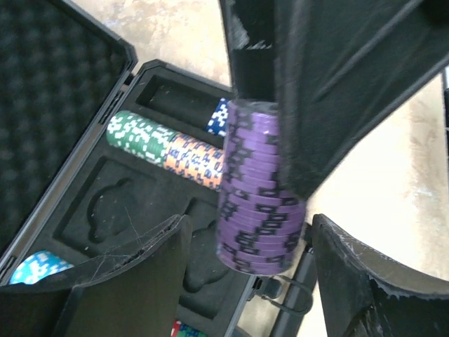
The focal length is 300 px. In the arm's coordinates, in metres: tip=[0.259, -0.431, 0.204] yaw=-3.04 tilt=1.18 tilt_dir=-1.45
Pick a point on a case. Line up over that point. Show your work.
Case: pixel (50, 73)
Going straight down, the gripper lands at: (250, 222)
Error right in the image ≈ -0.218 m
Error up in the image ≈ 0.170 m
Image right, in the arm's axes = (cos(yaw), sin(yaw)) = (cos(-3.04), sin(-3.04)) = (-0.995, -0.101)
Image up, in the arm's axes = (-sin(yaw), cos(yaw)) = (0.101, -0.995)
Move = error right × image right + error up × image up = -0.218 × (-0.995, -0.101) + 0.170 × (0.101, -0.995) = (0.234, -0.147) m
New position = tip + move = (0.259, -0.431) + (0.234, -0.147) = (0.493, -0.578) m
Distance to move = √(0.234² + (-0.147)²) = 0.276 m
Lined up before the move (within 0.02 m)? 0.276 ≥ 0.02, so no
